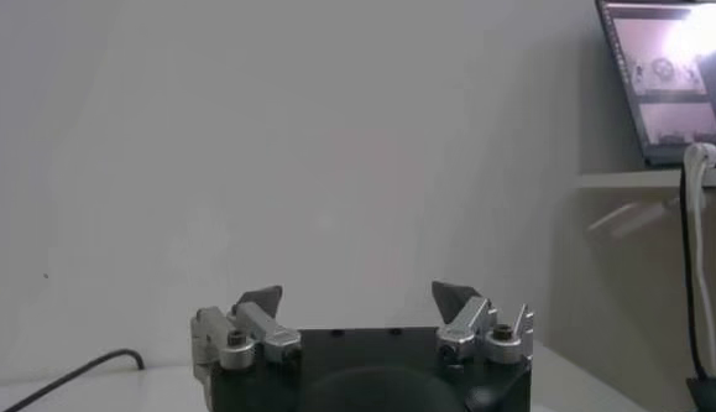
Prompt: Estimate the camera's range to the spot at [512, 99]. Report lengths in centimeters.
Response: 63.4

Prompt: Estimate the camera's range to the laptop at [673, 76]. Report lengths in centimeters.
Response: 60.5

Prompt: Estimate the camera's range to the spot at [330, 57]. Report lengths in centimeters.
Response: 57.1

